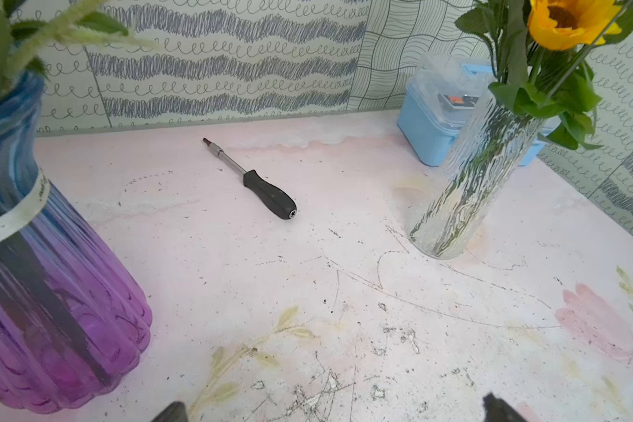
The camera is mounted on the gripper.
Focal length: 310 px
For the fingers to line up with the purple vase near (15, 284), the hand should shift 0.163 metres left.
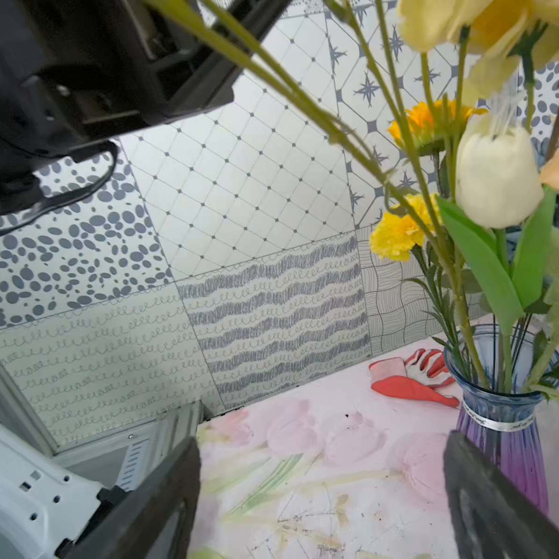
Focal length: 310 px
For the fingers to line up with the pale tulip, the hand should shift 0.084 metres right.
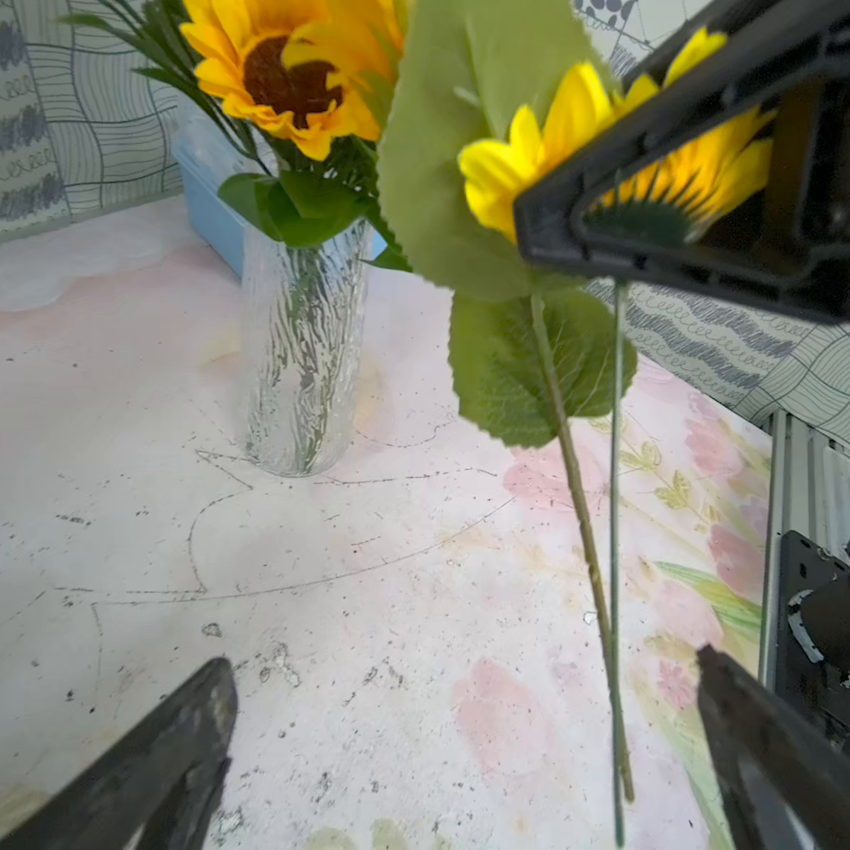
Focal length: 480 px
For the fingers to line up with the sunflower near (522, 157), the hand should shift 0.013 metres right.
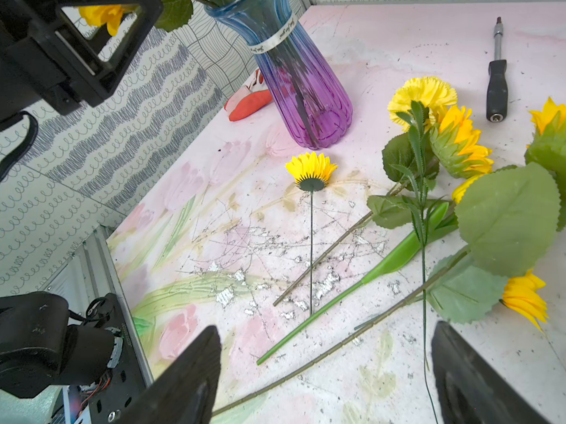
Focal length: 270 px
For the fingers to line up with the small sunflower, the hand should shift 0.016 metres left.
